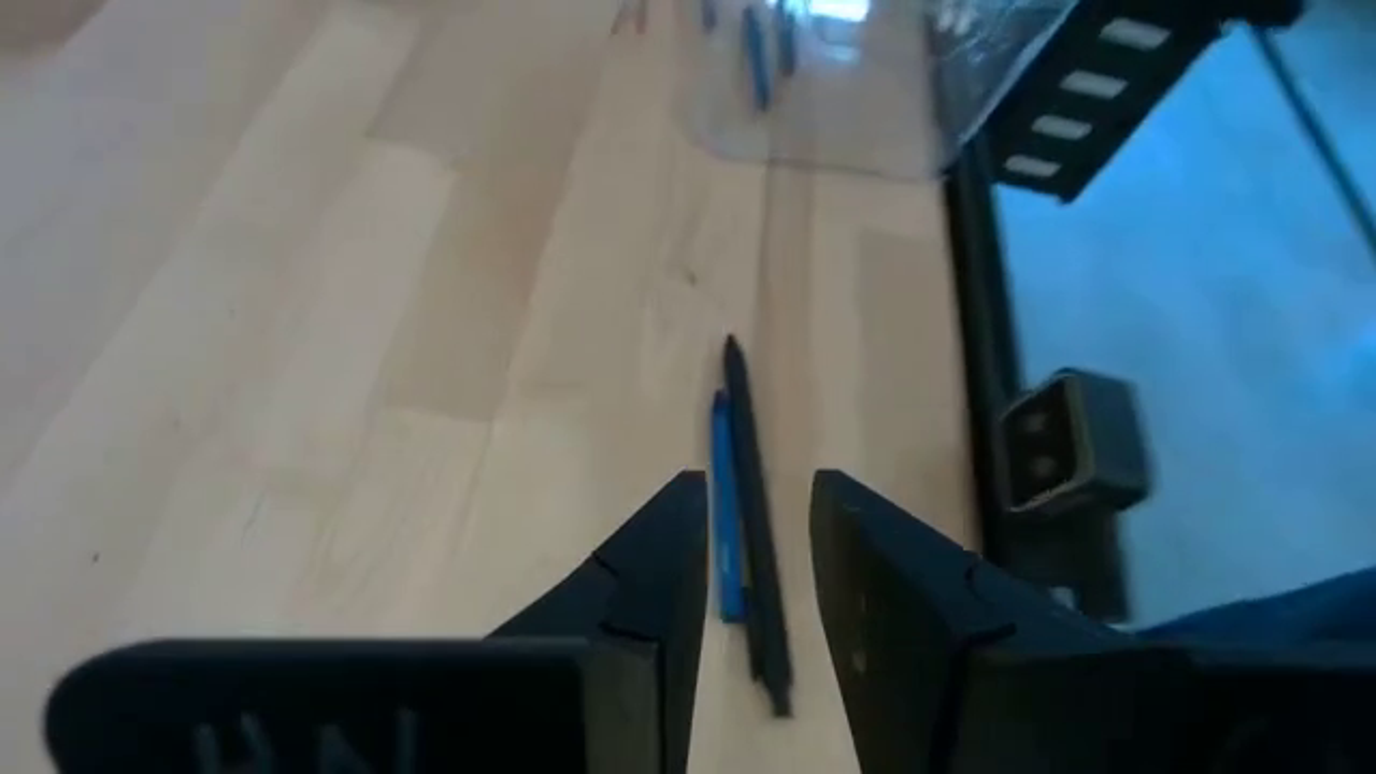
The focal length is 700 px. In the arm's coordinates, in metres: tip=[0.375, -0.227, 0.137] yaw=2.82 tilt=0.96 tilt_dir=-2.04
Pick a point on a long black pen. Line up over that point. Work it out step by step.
Long black pen: pixel (770, 658)
Going straight down, the gripper lands at: (636, 692)
Error right in the image: about 0.043 m
Error up in the image: about 0.011 m
Image right, in the arm's axes = (cos(yaw), sin(yaw)) = (cos(2.82), sin(2.82)) = (-0.949, 0.316)
Image up, in the arm's axes = (-sin(yaw), cos(yaw)) = (-0.316, -0.949)
Move = error right * image right + error up * image up = 0.043 * (-0.949, 0.316) + 0.011 * (-0.316, -0.949) = (-0.044, 0.003) m
Goal = tip + move = (0.375, -0.227) + (-0.044, 0.003) = (0.331, -0.224) m
Distance to move = sqrt((-0.044)^2 + 0.003^2) = 0.044 m
Lined up before the move (within 0.02 m)? 0.044 >= 0.02, so no
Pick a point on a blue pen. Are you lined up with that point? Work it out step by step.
Blue pen: pixel (723, 459)
Going straight down, the gripper lands at: (636, 692)
Error right in the image: about 0.027 m
Error up in the image: about 0.083 m
Image right, in the arm's axes = (cos(yaw), sin(yaw)) = (cos(2.82), sin(2.82)) = (-0.949, 0.316)
Image up, in the arm's axes = (-sin(yaw), cos(yaw)) = (-0.316, -0.949)
Move = error right * image right + error up * image up = 0.027 * (-0.949, 0.316) + 0.083 * (-0.316, -0.949) = (-0.052, -0.070) m
Goal = tip + move = (0.375, -0.227) + (-0.052, -0.070) = (0.323, -0.297) m
Distance to move = sqrt((-0.052)^2 + (-0.070)^2) = 0.087 m
Lined up (within 0.02 m)? 0.087 >= 0.02, so no
